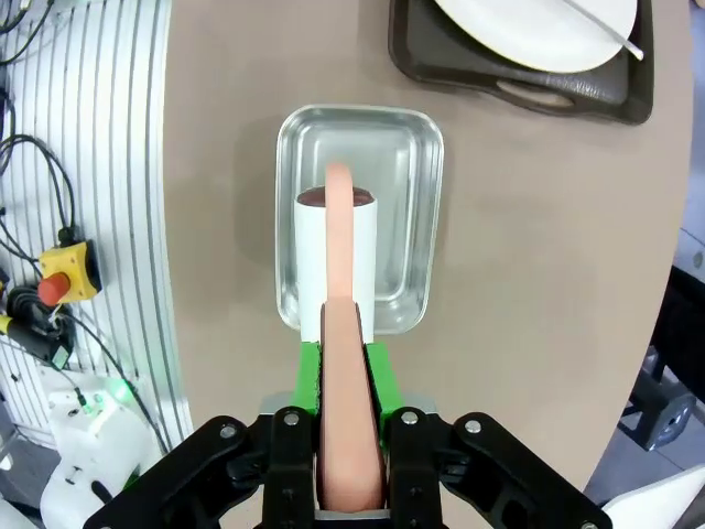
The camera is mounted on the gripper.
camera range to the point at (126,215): 0.49m.
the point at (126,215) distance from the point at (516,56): 0.51m.
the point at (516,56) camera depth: 0.30m.
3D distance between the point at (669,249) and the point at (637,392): 1.15m.
